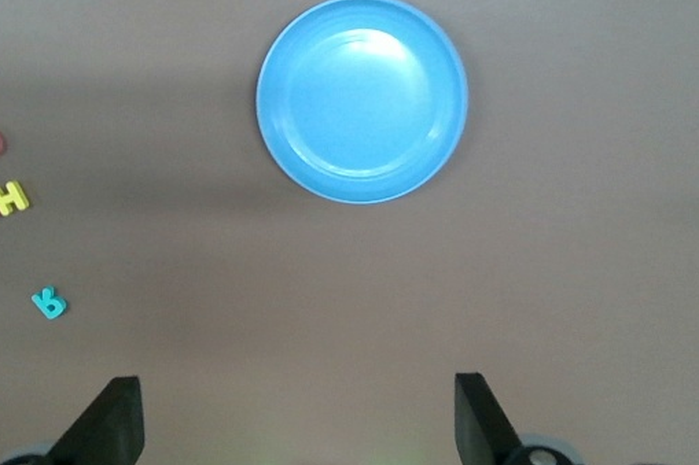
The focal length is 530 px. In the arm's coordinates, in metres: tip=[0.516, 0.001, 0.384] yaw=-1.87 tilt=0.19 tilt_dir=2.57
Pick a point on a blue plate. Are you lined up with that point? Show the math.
Blue plate: pixel (361, 91)
Going straight down, the gripper lands at: (340, 135)
Offset right in the image ~ 0.021 m
Offset up in the image ~ 0.043 m
Image right, in the arm's axes = (cos(yaw), sin(yaw)) = (cos(-1.87), sin(-1.87)) = (-0.295, -0.956)
Image up, in the arm's axes = (-sin(yaw), cos(yaw)) = (0.956, -0.295)
Move = offset right * image right + offset up * image up = 0.021 * (-0.295, -0.956) + 0.043 * (0.956, -0.295) = (0.035, -0.033) m
Goal = tip + move = (0.516, 0.001) + (0.035, -0.033) = (0.551, -0.032) m
Length of the move = sqrt(0.035**2 + (-0.033)**2) = 0.048 m
Lined up (within 0.02 m)? 0.048 >= 0.02, so no
